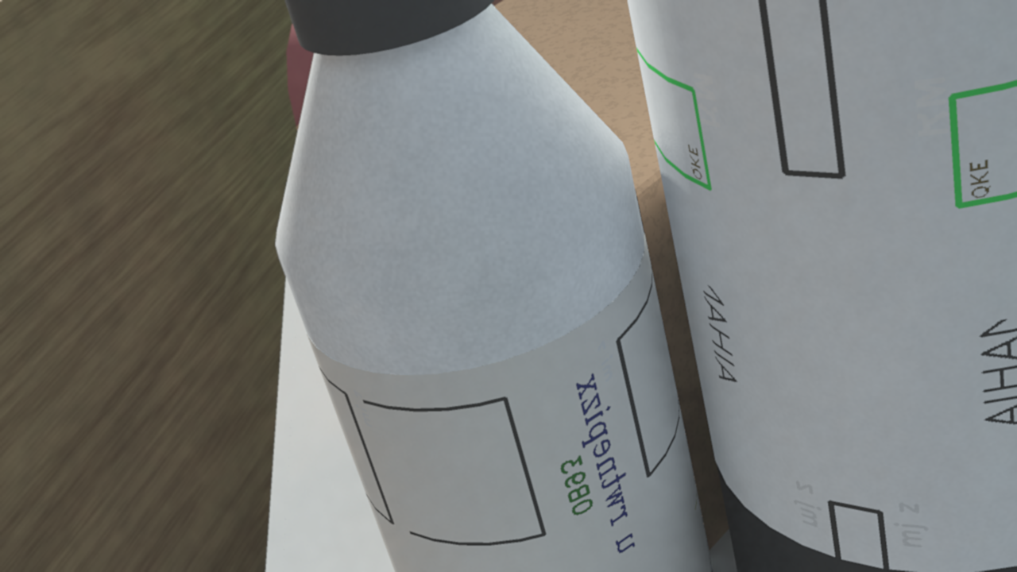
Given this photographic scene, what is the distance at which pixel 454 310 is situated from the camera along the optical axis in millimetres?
184

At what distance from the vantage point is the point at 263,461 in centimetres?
104.4

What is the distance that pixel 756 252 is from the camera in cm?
18.0

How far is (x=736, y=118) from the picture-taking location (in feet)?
0.557

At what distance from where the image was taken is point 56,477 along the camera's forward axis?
825 mm

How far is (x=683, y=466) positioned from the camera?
22.4cm

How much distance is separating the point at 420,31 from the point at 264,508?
0.908m

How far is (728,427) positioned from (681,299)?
0.037 metres

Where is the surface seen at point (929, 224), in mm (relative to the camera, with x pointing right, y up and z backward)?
(52, 8, -165)

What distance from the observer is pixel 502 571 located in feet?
0.689

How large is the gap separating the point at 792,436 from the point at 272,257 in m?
0.901

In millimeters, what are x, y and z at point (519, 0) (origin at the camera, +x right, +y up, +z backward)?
(3, 69, -321)

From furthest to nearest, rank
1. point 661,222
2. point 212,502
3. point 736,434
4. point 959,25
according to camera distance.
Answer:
point 212,502, point 661,222, point 736,434, point 959,25

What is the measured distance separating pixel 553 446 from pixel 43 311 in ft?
2.248

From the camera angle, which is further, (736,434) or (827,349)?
(736,434)

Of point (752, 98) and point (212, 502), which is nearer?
point (752, 98)

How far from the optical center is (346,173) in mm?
186

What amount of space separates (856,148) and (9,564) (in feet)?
2.401

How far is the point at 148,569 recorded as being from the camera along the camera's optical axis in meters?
0.907

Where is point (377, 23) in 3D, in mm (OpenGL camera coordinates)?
(-18, 35, -177)

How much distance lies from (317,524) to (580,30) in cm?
12.7

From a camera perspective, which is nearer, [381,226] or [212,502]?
[381,226]

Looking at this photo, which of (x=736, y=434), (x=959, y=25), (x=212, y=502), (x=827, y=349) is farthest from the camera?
(x=212, y=502)
